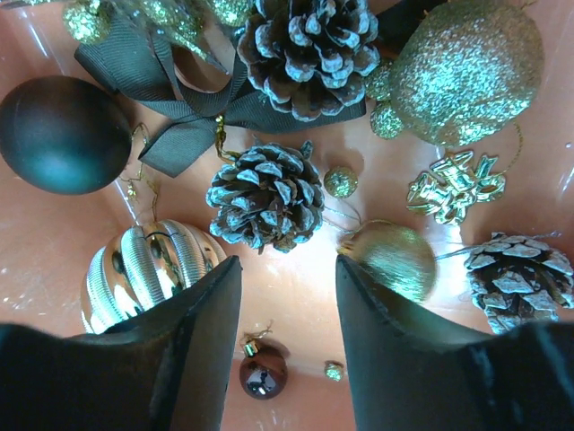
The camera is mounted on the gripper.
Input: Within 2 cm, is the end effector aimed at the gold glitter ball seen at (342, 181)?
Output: No
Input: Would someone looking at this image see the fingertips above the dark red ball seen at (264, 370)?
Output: Yes.
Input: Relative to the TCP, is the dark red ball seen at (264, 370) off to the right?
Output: No
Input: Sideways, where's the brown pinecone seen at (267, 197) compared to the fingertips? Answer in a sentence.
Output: Relative to the jaws, the side-to-side position of the brown pinecone seen at (267, 197) is 0.6 cm to the left.
